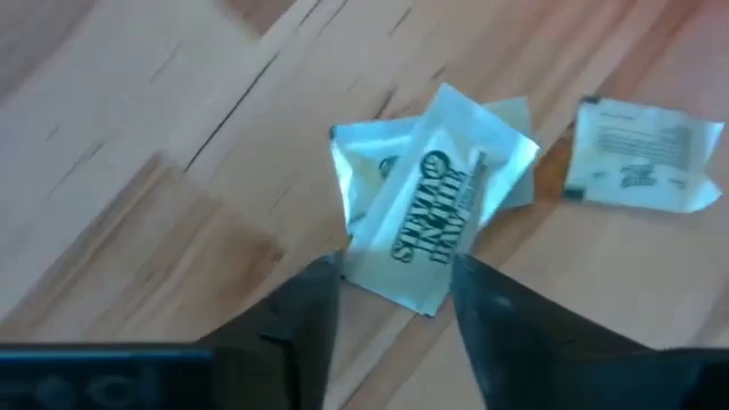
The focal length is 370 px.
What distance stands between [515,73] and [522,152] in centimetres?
2.5

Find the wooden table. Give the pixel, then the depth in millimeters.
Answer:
[137, 170], 95 millimeters

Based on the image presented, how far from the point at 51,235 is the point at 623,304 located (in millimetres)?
183

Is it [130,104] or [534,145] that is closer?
[130,104]

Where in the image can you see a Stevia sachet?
(439,211)

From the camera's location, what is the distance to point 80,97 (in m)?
0.090

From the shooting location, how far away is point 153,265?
0.098 metres

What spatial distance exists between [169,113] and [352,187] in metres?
0.052

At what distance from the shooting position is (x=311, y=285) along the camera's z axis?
0.082 m

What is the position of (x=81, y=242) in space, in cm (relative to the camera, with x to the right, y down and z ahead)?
(-7.4, 0.9, 9.4)

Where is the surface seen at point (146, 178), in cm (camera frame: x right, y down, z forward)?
(-5.8, -0.8, 9.6)

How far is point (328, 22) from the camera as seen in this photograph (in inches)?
4.00

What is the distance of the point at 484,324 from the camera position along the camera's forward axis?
0.083m

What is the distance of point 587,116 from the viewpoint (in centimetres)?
12.2

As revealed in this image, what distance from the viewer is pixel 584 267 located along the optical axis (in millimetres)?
130

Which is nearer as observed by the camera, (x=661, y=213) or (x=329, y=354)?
(x=329, y=354)

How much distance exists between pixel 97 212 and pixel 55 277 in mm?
20

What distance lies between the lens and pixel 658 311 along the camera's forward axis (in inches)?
5.52
